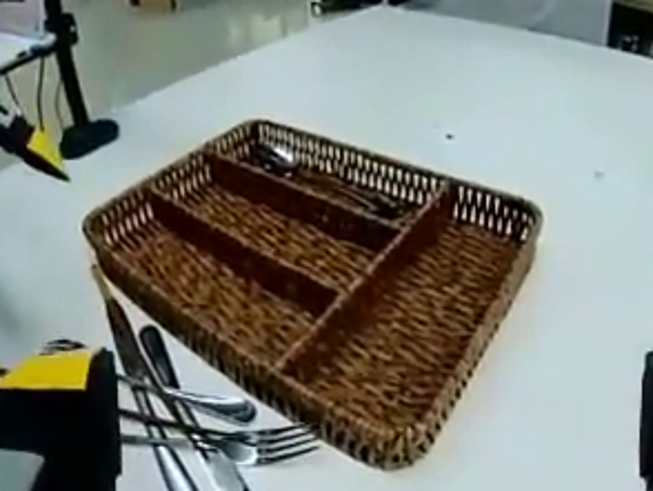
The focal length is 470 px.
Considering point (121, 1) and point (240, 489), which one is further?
point (121, 1)

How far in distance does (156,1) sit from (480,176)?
5.189 meters

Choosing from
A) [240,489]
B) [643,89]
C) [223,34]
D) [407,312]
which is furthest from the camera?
[223,34]

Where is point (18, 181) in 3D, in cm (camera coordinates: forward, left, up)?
(57.1, 44.6, 7.0)

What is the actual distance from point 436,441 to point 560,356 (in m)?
0.118

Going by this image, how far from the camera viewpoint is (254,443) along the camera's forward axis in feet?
0.962

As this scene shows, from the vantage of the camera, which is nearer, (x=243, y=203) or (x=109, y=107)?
(x=243, y=203)

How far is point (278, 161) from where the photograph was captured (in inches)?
20.84

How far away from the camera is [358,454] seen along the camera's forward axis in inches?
11.01

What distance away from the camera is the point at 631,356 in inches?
12.11

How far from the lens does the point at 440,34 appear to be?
3.172ft

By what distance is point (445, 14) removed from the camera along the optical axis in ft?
3.672

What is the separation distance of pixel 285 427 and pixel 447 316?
153 millimetres

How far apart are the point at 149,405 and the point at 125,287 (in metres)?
0.118

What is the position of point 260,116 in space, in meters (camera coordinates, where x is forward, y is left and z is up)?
(0.666, 0.097, 0.186)

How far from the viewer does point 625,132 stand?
0.570 m

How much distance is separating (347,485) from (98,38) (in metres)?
4.951

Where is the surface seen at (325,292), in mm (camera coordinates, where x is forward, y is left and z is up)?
(349, 1, -35)

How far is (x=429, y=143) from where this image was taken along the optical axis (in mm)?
579

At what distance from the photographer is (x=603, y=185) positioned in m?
0.480

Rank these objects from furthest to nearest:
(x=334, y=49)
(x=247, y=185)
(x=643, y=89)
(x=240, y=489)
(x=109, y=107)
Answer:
(x=109, y=107) > (x=334, y=49) > (x=643, y=89) > (x=247, y=185) > (x=240, y=489)

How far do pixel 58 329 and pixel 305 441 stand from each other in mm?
242

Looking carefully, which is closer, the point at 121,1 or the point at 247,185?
the point at 247,185
